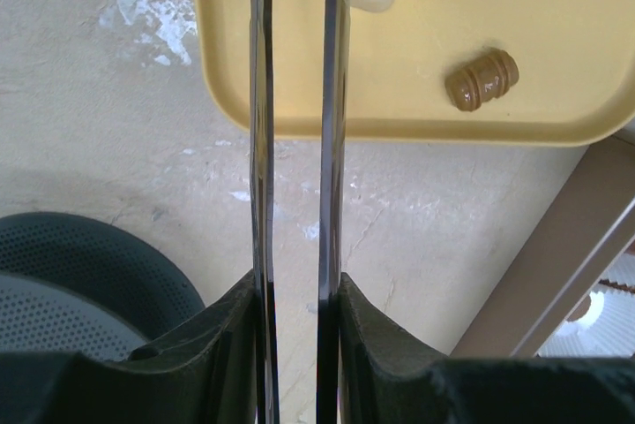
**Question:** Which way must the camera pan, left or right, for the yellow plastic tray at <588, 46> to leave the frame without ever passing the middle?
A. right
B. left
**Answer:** B

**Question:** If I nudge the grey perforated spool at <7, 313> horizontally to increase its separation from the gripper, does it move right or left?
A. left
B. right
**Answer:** A

